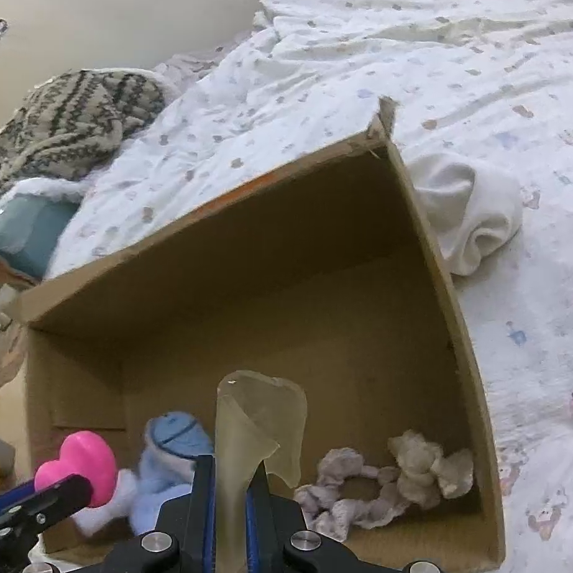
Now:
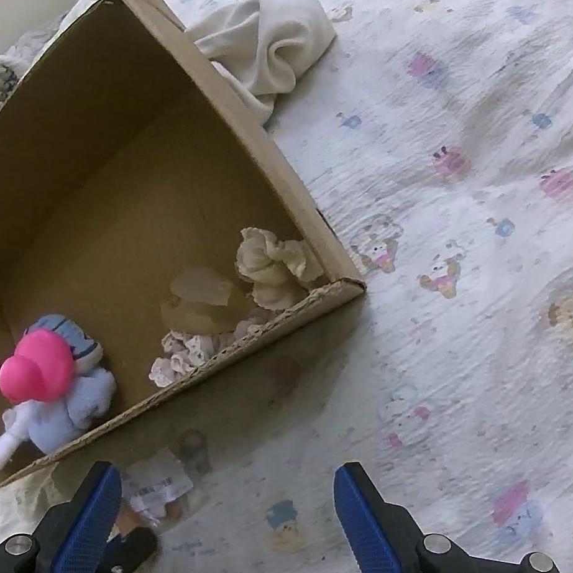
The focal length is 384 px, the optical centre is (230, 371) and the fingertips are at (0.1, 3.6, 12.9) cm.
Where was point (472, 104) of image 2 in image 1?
out of view
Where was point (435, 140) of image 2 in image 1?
out of view
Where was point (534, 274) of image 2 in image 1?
out of view
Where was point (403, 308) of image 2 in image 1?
[510, 538]
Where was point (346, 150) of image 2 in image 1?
[508, 366]
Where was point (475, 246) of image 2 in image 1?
out of view
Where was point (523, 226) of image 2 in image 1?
out of view
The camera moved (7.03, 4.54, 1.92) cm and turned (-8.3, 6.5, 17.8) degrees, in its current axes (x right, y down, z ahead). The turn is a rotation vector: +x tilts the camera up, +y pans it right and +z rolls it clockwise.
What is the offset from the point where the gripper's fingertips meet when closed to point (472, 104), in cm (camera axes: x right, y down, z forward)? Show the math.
In image 1: out of view, so can't triangulate
Depth by eye ≈ 14.0 cm
Right of the camera ≈ 13.4 cm
Down from the camera ≈ -14.8 cm
Offset = (right, down, depth) − fingertips = (13.4, -14.8, 14.0) − (0.1, 3.6, 12.9) = (13.3, -18.4, 1.1) cm
Between the fingers? no
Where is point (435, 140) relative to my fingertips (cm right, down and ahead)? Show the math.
In image 1: out of view, so can't triangulate
Depth by eye ≈ 15.8 cm
Right of the camera ≈ 11.1 cm
Down from the camera ≈ -12.5 cm
Offset = (right, down, depth) − fingertips = (11.1, -12.5, 15.8) − (0.1, 3.6, 12.9) = (11.0, -16.1, 2.9) cm
Between the fingers? no
